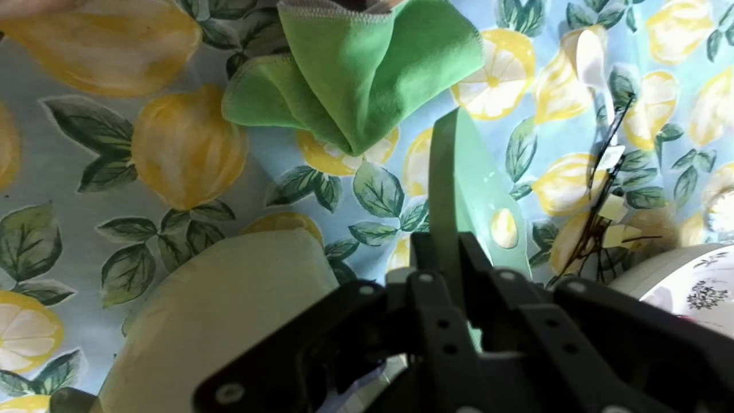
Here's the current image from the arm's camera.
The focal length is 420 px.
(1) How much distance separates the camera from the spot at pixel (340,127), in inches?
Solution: It's about 10.2 in away.
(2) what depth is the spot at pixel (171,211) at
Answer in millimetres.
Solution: The depth is 290 mm.
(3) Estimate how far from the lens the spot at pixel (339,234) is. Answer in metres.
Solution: It's about 0.342 m away.
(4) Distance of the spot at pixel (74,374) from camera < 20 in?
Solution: Yes.
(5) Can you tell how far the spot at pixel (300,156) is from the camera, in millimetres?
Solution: 298 mm.
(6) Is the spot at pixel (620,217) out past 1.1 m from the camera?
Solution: No.
